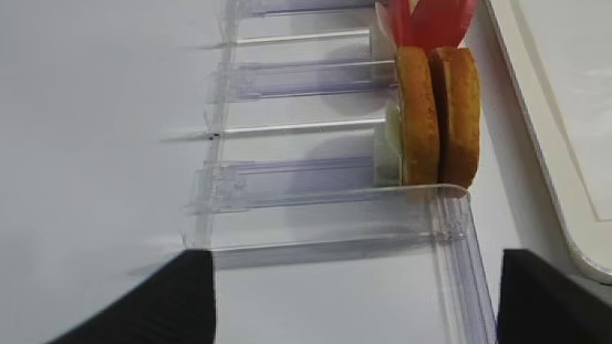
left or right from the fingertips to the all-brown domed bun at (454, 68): right
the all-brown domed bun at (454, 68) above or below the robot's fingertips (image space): above
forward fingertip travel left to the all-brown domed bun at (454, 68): 0.206 m
